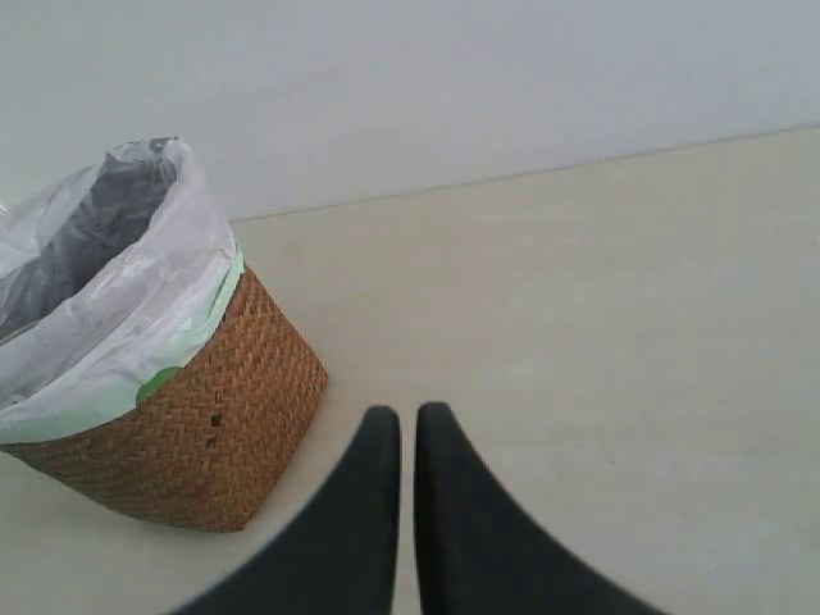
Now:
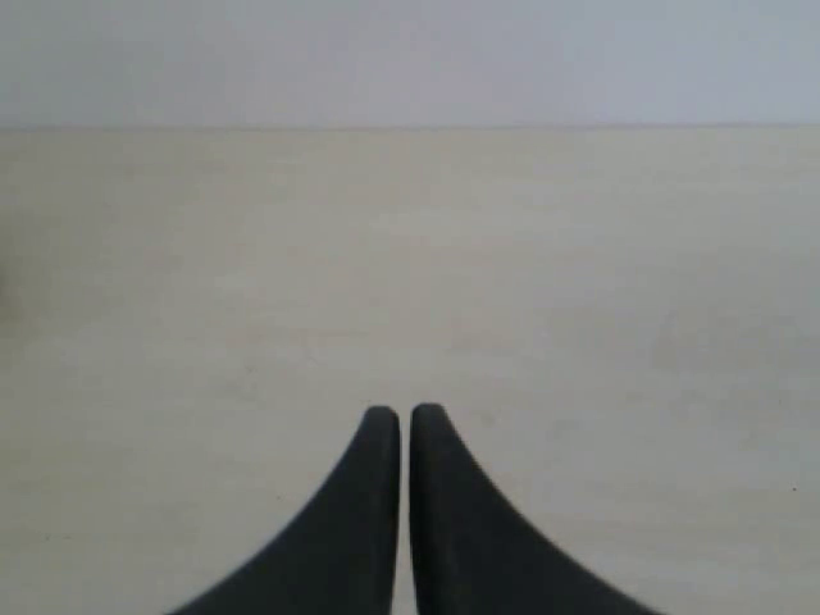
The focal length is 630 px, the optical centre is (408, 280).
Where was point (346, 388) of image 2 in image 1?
[658, 499]
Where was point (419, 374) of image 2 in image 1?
[730, 482]
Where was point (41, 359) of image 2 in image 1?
hidden
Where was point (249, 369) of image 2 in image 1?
[560, 475]
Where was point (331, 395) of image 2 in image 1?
[645, 506]
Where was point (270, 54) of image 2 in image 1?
[503, 115]
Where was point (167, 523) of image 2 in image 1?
out of view
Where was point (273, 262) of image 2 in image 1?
[552, 347]
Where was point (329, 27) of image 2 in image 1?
[559, 79]
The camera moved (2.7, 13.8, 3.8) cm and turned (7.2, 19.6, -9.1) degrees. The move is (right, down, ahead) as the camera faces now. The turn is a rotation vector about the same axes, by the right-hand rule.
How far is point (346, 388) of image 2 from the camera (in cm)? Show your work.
Match in image 1: (658, 499)
Lens distortion: small
Without the rotation = (658, 499) rotated by (-7.2, -19.6, 9.1) degrees = (395, 595)
Parallax in y = 595 - 388 = 207 px
Pixels from centre = 595 - 280 = 315 px
Depth = (focal length * move down - pixels from centre * move ahead) / parallax = (630 * 13.8 - 315 * 3.8) / 207 = (8694 - 1197) / 207 = 7497 / 207 = 36.2 cm
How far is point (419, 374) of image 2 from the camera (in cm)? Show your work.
Match in image 1: (730, 482)
Lens distortion: small
Without the rotation = (730, 482) rotated by (-7.2, -19.6, 9.1) degrees = (462, 579)
Parallax in y = 579 - 374 = 205 px
Pixels from centre = 579 - 280 = 299 px
Depth = (focal length * move down - pixels from centre * move ahead) / parallax = (630 * 13.8 - 299 * 3.8) / 205 = (8694 - 1136.2) / 205 = 7557.8 / 205 = 36.9 cm
